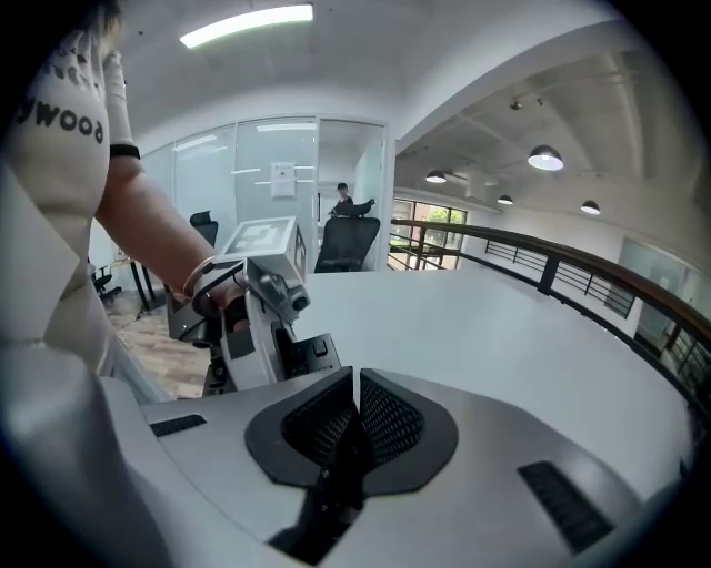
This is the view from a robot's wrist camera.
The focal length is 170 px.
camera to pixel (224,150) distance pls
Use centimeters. ~142.8 cm.
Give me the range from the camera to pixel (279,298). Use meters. ~0.155 m.
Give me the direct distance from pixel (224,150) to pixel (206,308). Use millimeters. ~2630 mm.
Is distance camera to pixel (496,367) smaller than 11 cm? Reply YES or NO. NO.
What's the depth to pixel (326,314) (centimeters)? ~34.4 cm.
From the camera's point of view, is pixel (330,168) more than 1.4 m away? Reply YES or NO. YES.
